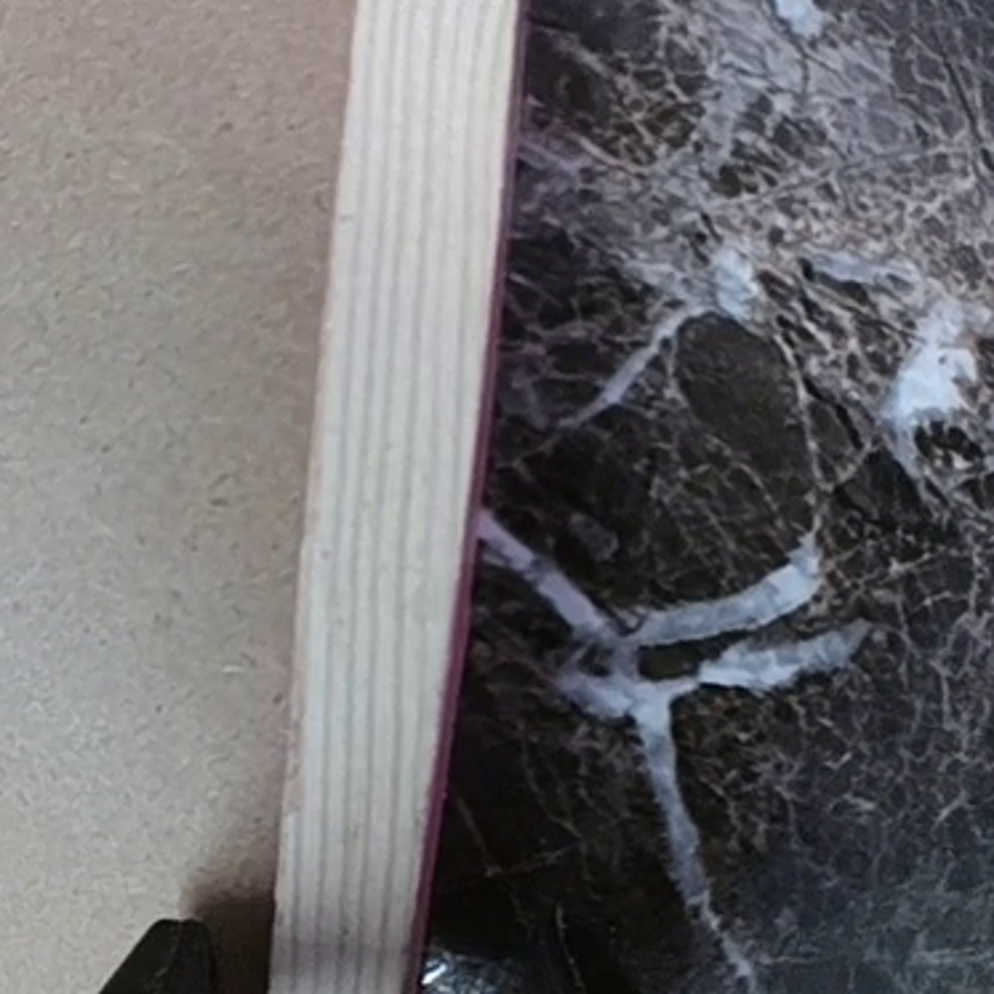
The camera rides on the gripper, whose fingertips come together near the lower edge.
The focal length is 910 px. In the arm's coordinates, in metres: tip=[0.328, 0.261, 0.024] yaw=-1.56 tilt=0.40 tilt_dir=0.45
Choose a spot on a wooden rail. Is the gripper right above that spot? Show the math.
Wooden rail: at (403, 390)
Spot straight below the gripper: (371, 953)
Offset right in the image ≈ 0.004 m
Offset up in the image ≈ 0.062 m
Image right, in the arm's axes = (cos(yaw), sin(yaw)) = (cos(-1.56), sin(-1.56)) = (0.011, -1.000)
Image up, in the arm's axes = (-sin(yaw), cos(yaw)) = (1.000, 0.011)
Move = offset right * image right + offset up * image up = 0.004 * (0.011, -1.000) + 0.062 * (1.000, 0.011) = (0.062, -0.003) m
Target = tip + move = (0.328, 0.261) + (0.062, -0.003) = (0.390, 0.258) m
Distance to move = sqrt(0.062^2 + (-0.003)^2) = 0.062 m
Lined up (within 0.02 m)? 0.062 >= 0.02, so no
